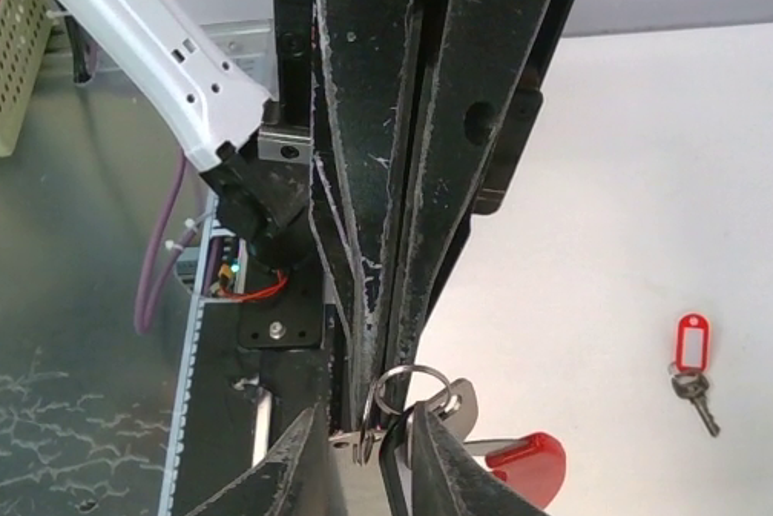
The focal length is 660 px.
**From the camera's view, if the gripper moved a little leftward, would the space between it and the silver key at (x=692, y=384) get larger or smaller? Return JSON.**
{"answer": "larger"}

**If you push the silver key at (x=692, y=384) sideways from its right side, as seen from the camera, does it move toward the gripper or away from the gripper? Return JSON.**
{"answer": "toward the gripper"}

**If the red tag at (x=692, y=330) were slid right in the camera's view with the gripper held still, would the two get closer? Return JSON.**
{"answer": "no"}

